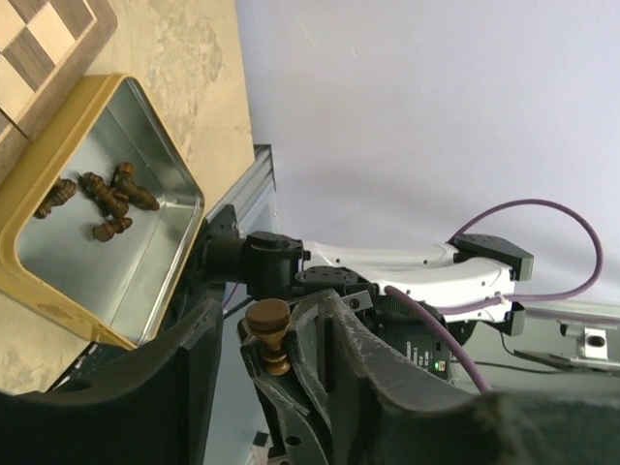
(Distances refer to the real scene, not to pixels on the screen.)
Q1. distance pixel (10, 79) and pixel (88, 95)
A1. About 5.5 cm

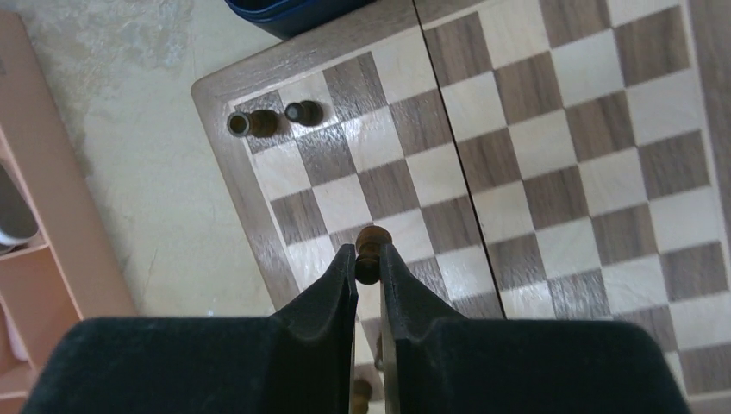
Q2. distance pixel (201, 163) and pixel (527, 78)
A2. About 21.8 cm

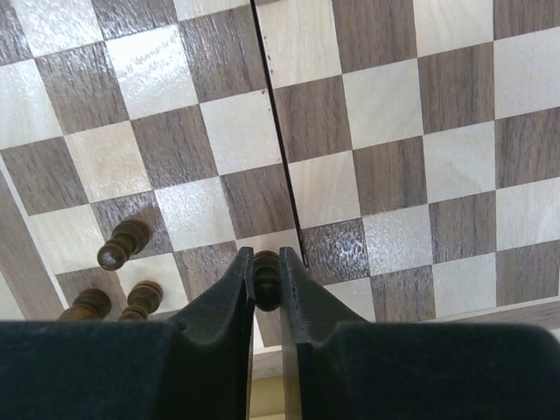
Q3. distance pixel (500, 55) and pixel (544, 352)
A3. About 15.2 cm

